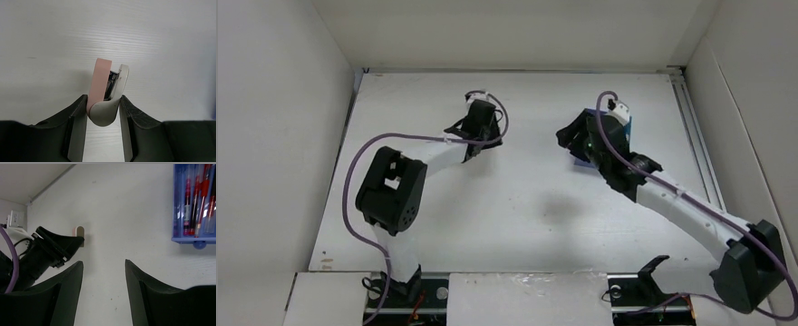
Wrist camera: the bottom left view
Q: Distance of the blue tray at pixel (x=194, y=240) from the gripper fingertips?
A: 144 mm
